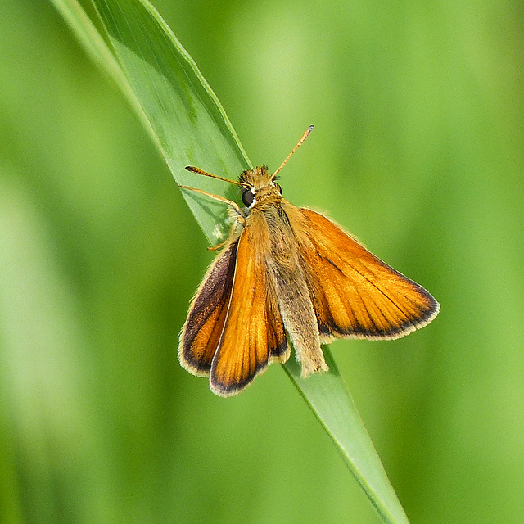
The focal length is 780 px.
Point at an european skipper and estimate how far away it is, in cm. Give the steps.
Position in the image: (289, 291)
Edge pixels: (191, 305), (419, 286)
Apparent size = √((419 − 191)² + (305 − 286)²) = 229 px
Real size ≈ 1.9 cm
Distance = focal length × real size / apparent size = 780 × 1.9 / 229 = 6.5 cm
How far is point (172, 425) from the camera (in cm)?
7.3
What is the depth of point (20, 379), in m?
0.071
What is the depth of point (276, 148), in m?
0.077
